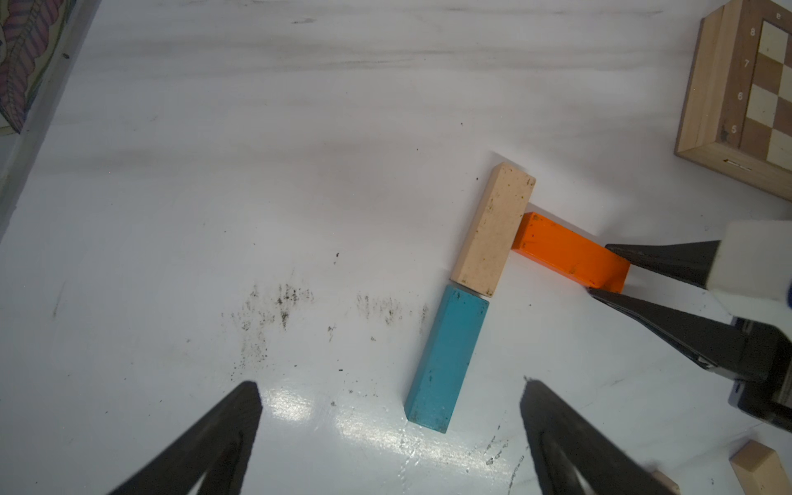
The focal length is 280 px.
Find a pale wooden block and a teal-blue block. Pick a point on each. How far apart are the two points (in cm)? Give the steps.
Pale wooden block: pixel (482, 258), depth ≈ 19.5 cm
Teal-blue block: pixel (438, 378), depth ≈ 18.8 cm
Difference in the image plane ≈ 8.2 cm
Depth difference = 19.5 − 18.8 = 0.7 cm
Straight-line distance = √(difference in the image plane² + depth difference²) = √(8.2² + 0.7²) = 8.2 cm
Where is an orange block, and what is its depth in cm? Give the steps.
Position in the image: (545, 241)
Edge pixels: (519, 228), (624, 281)
Size in pixels = √((624 − 519)² + (281 − 228)²) = 118 px
Real size ≈ 9.0 cm
Depth = focal length × real size ÷ size in pixels = 280 × 9.0 ÷ 118 = 21.4 cm
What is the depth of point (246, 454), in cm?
8.8
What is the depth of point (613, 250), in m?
0.21
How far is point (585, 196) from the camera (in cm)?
22.3
